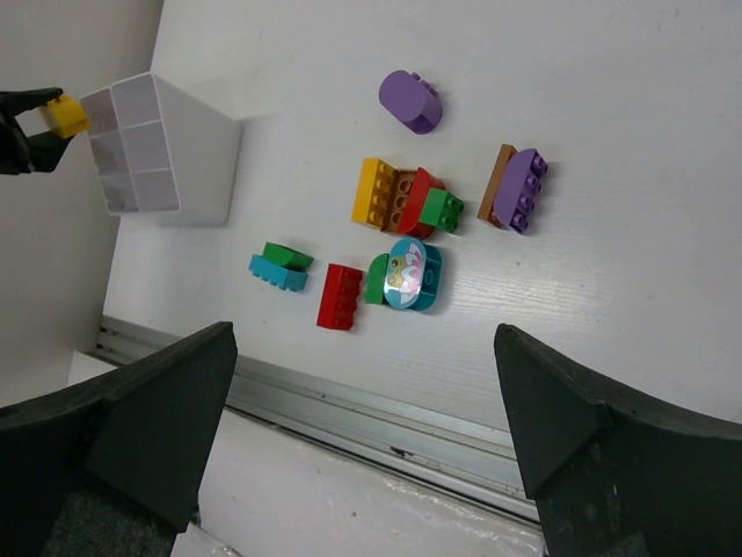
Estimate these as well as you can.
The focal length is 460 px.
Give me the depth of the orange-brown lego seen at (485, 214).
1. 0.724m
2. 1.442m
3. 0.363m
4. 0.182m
3
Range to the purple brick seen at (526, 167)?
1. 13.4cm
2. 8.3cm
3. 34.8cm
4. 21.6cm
3
